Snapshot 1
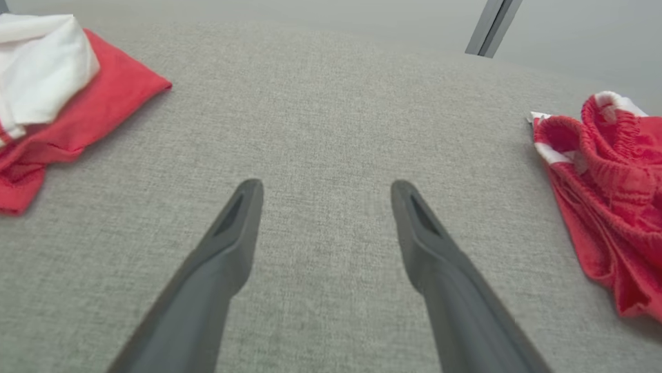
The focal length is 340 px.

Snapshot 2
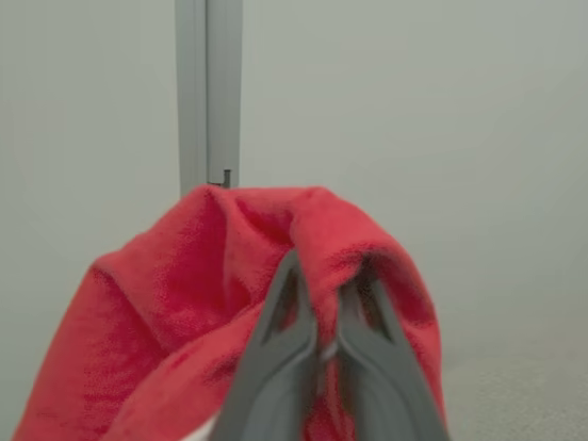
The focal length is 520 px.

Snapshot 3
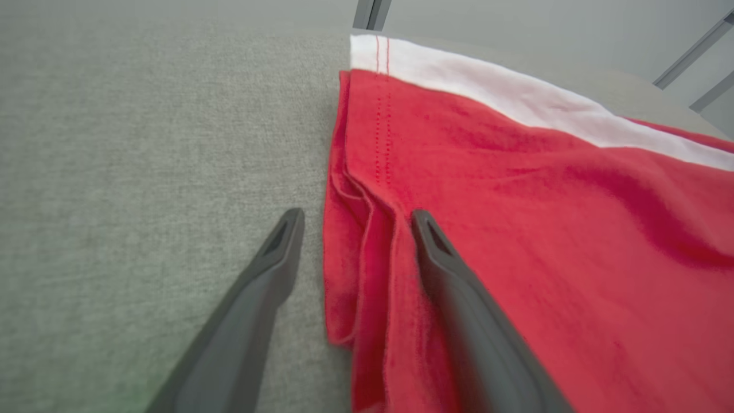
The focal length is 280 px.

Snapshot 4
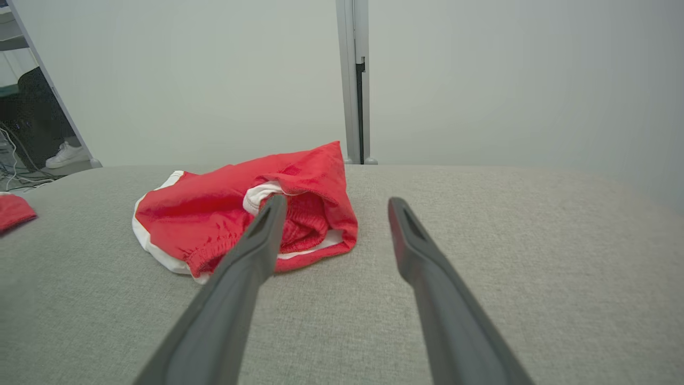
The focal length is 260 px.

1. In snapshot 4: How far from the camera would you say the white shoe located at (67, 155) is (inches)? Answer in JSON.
{"value_in": 58.2}
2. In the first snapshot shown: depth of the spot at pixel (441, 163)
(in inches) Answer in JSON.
{"value_in": 8.3}
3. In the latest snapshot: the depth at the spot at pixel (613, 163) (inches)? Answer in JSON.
{"value_in": 23.3}
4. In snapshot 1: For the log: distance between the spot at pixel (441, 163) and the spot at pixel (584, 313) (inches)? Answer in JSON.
{"value_in": 4.1}
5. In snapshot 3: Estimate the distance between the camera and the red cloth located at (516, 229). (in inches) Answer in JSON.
{"value_in": 4.4}
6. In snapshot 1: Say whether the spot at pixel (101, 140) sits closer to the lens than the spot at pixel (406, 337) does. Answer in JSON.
{"value": false}
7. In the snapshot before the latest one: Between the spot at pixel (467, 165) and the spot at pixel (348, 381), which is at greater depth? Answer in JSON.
{"value": "spot at pixel (467, 165)"}
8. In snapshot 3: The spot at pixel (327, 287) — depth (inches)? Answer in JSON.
{"value_in": 3.4}
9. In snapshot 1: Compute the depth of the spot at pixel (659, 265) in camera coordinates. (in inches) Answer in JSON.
{"value_in": 5.9}
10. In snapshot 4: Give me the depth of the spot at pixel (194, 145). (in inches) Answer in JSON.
{"value_in": 31.8}
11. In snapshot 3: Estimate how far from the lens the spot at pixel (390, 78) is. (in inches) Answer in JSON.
{"value_in": 5.1}
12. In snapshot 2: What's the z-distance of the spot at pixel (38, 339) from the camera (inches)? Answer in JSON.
{"value_in": 20.4}
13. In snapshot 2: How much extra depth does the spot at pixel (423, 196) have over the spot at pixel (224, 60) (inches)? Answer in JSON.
{"value_in": 6.8}
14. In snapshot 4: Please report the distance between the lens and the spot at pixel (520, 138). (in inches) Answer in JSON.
{"value_in": 24.3}
